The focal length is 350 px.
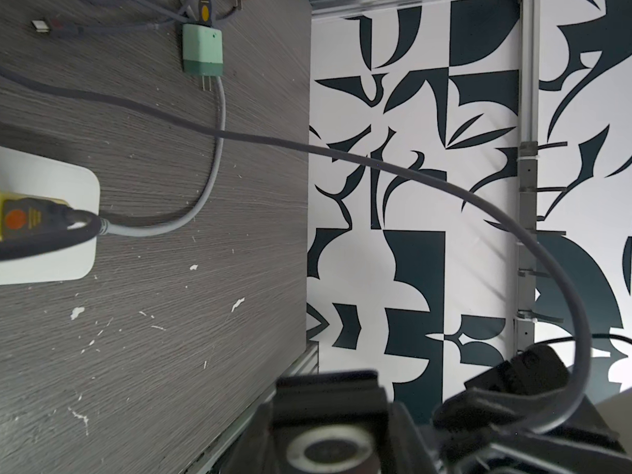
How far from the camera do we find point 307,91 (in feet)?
2.526

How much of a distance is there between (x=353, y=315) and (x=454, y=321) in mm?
222

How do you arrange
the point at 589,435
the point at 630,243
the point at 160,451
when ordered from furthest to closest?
the point at 630,243 > the point at 160,451 > the point at 589,435

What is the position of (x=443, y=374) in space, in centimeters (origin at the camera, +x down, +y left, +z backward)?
(27.9, -27.9, -75.3)

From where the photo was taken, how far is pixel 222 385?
1.559 ft

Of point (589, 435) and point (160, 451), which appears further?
point (160, 451)

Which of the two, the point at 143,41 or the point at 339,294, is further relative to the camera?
the point at 339,294

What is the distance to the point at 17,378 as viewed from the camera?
23.3cm

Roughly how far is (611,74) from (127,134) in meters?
0.818

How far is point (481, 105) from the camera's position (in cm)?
70.6

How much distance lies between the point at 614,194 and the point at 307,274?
0.637m

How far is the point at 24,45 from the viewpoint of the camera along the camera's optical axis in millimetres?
227

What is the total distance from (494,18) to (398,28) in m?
0.194

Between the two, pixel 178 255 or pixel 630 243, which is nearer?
pixel 178 255

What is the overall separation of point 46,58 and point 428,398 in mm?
819

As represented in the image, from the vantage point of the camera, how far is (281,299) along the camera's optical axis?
0.653m

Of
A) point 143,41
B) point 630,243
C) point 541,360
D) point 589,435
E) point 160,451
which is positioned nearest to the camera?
point 589,435

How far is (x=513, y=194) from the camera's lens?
0.692 m

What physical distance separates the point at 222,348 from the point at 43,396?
234 millimetres

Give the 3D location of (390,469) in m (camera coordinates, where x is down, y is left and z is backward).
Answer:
(0.041, -0.014, -0.066)

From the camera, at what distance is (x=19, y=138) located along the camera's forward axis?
8.95 inches

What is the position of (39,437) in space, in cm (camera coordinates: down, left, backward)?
(13.0, 19.3, -25.0)

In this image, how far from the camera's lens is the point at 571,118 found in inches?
25.72
